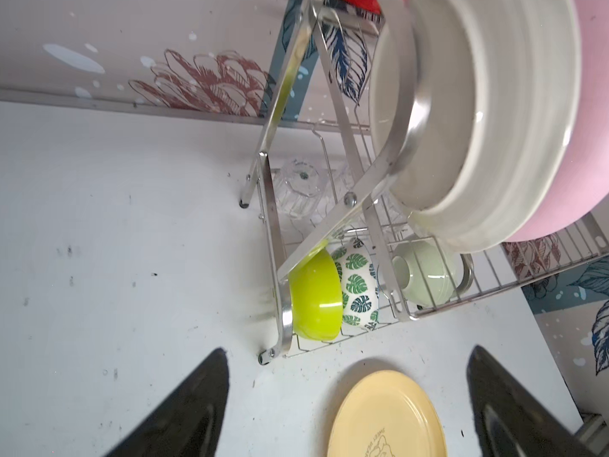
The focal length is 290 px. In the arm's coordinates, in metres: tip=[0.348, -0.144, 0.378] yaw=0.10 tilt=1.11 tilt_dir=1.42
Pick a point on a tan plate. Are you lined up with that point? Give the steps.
Tan plate: at (386, 422)
Where the gripper would land if it went straight down: (214, 391)
Error right in the picture ≈ 0.253 m
Error up in the picture ≈ -0.036 m
Picture right, in the arm's axes = (cos(yaw), sin(yaw)) = (cos(0.10), sin(0.10)) = (0.995, 0.100)
Picture up, in the arm's axes = (-sin(yaw), cos(yaw)) = (-0.100, 0.995)
Move = error right × picture right + error up × picture up = 0.253 × (0.995, 0.100) + (-0.036) × (-0.100, 0.995) = (0.255, -0.011) m
Target = tip + move = (0.348, -0.144) + (0.255, -0.011) = (0.603, -0.155) m
Length of the move = √(0.255² + (-0.011)²) = 0.255 m
Lined up (within 0.02 m)? 0.255 ≥ 0.02, so no
